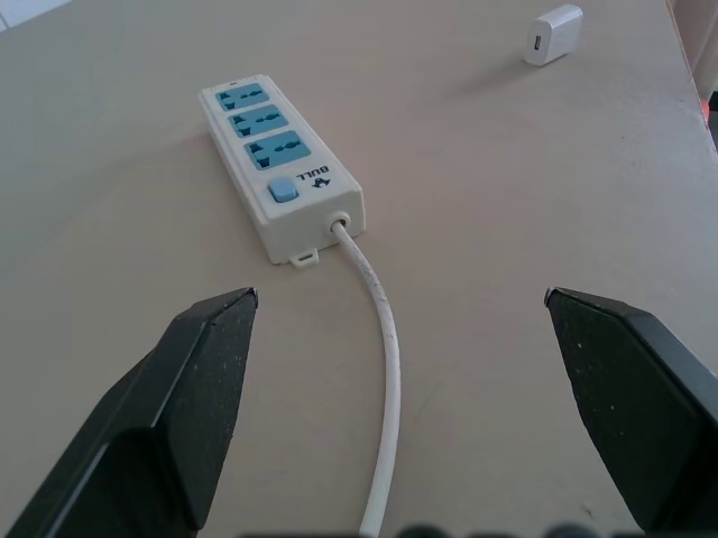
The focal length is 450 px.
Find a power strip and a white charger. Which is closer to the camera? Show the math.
Power strip: pixel (295, 187), depth ≈ 23.1 cm
White charger: pixel (554, 33), depth ≈ 35.9 cm
Compare the depths: 23.1 < 35.9
Closer: power strip
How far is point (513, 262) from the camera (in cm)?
23.5
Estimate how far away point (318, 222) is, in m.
0.229
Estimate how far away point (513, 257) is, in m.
0.237
